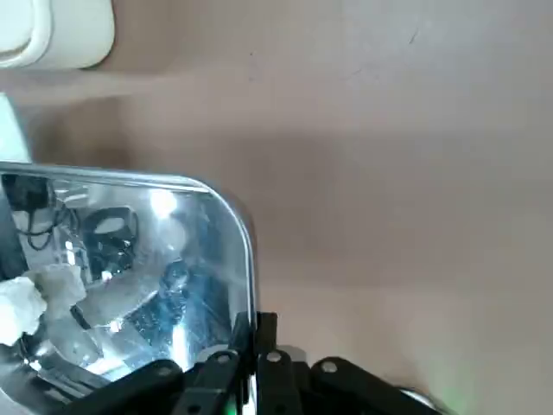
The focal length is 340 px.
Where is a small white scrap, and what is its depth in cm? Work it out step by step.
Pixel: (22, 303)
Endpoints: (23, 277), (23, 333)
Size in pixels = 333 - 277 = 56 px
Actual size: about 3.3 cm
Depth = focal length * actual size / size in pixels = 340 * 3.3 / 56 = 20.0 cm
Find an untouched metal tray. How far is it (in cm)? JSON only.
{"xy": [166, 270], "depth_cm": 16.3}
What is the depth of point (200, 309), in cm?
16.0
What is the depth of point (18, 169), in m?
0.170
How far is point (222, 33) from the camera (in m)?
0.403
